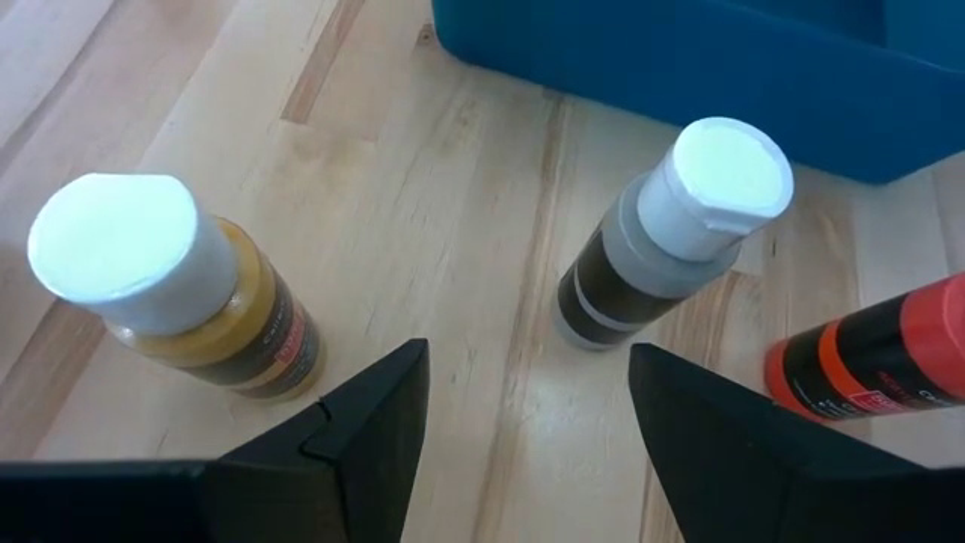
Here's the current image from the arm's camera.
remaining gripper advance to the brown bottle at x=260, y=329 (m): 0.008
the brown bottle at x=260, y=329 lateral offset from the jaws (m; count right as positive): -0.064
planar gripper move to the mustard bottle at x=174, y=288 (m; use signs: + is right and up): -0.066, +0.024
